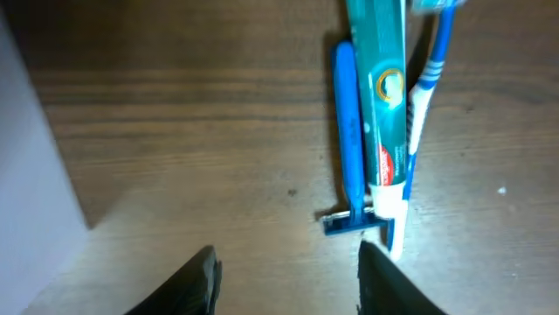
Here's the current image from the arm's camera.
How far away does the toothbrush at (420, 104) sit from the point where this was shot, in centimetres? About 15 centimetres from the camera.
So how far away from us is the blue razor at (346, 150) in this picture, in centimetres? About 16 centimetres from the camera.
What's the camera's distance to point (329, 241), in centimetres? That's 19 centimetres.
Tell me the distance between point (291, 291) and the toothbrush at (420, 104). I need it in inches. Straight line: 6 inches.
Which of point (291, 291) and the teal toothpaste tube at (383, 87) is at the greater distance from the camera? My answer is point (291, 291).
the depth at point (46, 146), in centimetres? It's about 15 centimetres away.
